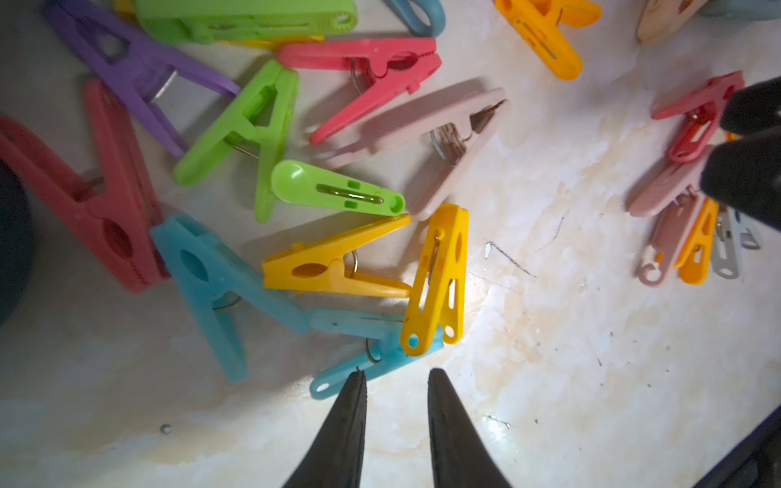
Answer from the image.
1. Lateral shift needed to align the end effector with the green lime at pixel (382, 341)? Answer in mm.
Green lime not found
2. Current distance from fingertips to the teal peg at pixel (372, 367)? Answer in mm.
19
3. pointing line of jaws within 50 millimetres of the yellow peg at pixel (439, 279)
Yep
